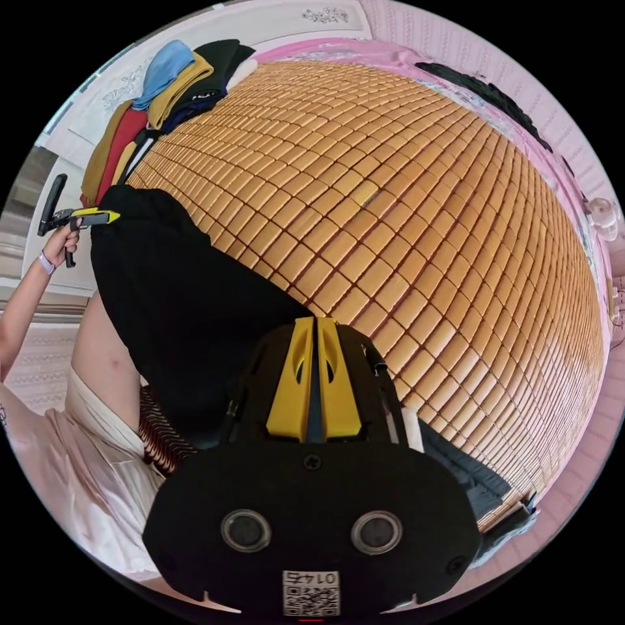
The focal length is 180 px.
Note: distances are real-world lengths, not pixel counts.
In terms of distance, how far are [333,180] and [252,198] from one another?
0.126 meters

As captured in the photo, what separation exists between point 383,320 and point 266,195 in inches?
9.71

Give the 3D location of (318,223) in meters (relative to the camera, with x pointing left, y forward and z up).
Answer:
(-0.005, 0.227, 0.127)

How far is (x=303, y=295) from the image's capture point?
228mm

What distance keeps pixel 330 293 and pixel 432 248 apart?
6.26 inches

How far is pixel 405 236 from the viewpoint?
0.711 ft

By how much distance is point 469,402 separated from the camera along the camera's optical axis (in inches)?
7.67

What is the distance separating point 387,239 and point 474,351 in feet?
0.654

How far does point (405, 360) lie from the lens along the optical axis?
0.213m

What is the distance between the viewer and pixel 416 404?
0.686 feet

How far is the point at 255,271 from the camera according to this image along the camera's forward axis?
23.6 cm

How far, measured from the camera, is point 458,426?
7.73 inches

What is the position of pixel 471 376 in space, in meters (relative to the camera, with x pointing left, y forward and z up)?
(-0.224, 0.196, -0.083)

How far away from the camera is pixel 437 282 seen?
0.210 m

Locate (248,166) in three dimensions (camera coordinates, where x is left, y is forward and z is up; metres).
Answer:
(0.115, 0.242, 0.263)

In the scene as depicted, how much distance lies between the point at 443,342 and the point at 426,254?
4.72 inches

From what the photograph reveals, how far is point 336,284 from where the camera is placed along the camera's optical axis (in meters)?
0.224

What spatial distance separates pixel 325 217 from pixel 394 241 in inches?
3.85
